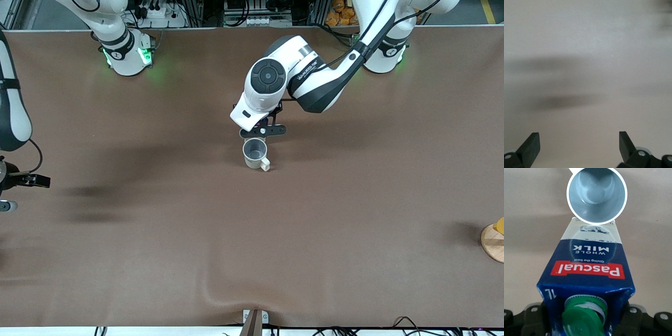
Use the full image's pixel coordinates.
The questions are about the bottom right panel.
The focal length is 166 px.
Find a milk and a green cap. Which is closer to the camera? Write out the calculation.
Milk: at (587, 269), depth: about 12.3 cm
Green cap: at (583, 320), depth: about 10.1 cm
Depths: 10.1 < 12.3
Closer to the camera: green cap
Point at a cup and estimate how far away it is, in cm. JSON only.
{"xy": [596, 193], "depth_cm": 31.6}
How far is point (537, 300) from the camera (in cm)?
43.2
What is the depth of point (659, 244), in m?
0.371
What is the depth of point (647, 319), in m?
0.112
